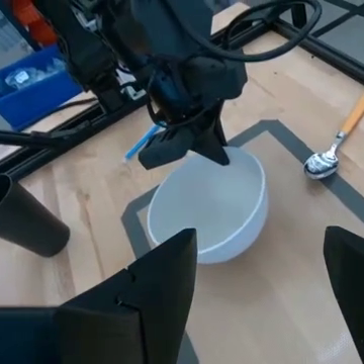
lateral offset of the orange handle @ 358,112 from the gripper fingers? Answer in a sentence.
Centering the tool tip on the orange handle @ 358,112 calls for a sideways translation of 18.4 cm to the right.
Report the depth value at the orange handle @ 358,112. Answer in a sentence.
Measured from the camera, the orange handle @ 358,112 is 49.1 cm away.
